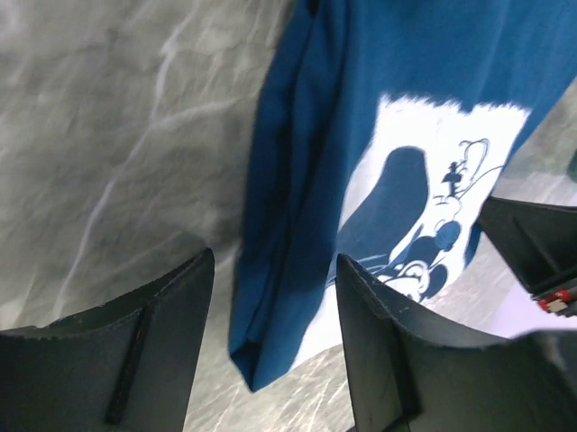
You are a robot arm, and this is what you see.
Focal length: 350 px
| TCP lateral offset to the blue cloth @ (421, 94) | 2.3 inches to the right |
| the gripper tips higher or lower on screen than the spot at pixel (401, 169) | lower |
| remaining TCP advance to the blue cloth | 1.8 inches |
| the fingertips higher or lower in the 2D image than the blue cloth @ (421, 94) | lower |
